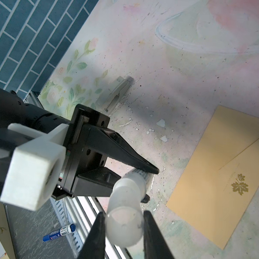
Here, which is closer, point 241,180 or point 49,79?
point 241,180

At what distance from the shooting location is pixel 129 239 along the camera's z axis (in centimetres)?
8.1

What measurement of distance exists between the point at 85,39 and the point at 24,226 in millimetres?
655

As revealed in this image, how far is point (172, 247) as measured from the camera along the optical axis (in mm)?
285

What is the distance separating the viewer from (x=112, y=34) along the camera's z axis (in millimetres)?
485

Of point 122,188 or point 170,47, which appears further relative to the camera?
point 170,47

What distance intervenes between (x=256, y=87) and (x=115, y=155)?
305mm

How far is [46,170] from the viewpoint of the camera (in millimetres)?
77

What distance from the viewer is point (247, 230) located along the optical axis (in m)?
0.248

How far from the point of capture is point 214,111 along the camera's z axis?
0.310 meters

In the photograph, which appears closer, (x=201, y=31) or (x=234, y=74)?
(x=234, y=74)

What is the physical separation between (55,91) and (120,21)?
0.331 metres

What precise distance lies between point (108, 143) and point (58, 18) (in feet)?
2.052

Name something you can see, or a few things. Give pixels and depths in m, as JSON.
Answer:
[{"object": "small gold leaf emblem", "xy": [240, 187], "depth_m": 0.263}]

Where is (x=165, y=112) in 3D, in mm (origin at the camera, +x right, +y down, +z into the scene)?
(85, -35, 351)

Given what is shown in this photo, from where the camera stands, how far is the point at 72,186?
0.148 metres

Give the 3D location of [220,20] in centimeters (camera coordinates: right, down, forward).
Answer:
(20.0, -22.7, 34.6)

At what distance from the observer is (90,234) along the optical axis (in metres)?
0.071
